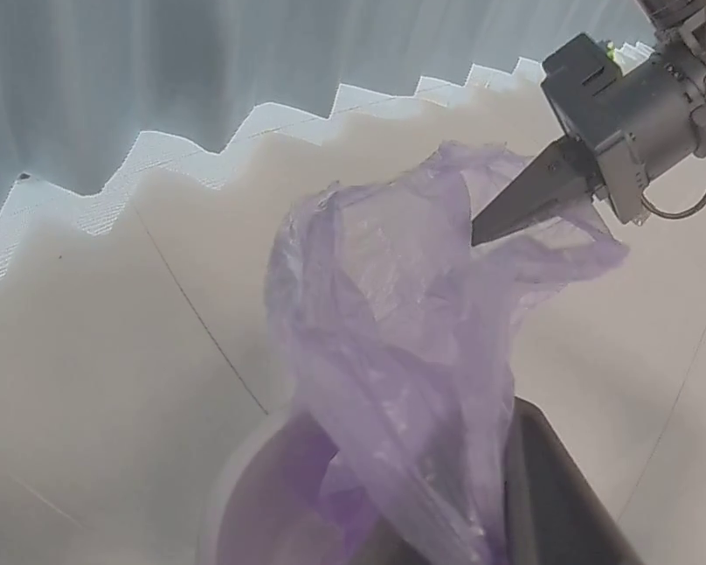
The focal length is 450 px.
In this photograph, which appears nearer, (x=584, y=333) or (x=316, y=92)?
(x=584, y=333)

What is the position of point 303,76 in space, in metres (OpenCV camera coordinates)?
(-0.100, -0.357, 0.767)

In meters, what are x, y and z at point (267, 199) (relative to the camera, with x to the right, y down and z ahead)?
(-0.138, -0.127, 0.730)

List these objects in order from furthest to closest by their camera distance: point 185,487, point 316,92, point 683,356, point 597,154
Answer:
point 316,92, point 683,356, point 185,487, point 597,154

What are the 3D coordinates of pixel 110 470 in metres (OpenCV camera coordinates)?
(-0.258, 0.202, 0.466)

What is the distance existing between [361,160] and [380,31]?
0.256m

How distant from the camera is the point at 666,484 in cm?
50.0

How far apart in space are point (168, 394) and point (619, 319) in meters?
0.655

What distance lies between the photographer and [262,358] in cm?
57.5

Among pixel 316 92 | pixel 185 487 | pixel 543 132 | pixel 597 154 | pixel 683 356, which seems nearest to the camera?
pixel 597 154

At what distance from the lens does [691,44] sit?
168 millimetres

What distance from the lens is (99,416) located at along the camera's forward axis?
19.58 inches

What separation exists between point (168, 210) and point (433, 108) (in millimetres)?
608

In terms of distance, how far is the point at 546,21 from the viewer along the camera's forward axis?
1.030m

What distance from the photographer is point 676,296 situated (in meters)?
0.715

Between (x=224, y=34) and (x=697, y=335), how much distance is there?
896 mm

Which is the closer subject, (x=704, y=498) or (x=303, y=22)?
(x=704, y=498)

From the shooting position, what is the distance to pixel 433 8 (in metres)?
0.754

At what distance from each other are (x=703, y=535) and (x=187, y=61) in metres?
0.951

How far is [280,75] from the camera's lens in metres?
0.767

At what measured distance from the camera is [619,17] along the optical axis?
4.152 ft

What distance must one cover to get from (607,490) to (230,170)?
2.385 ft

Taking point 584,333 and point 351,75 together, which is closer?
point 584,333
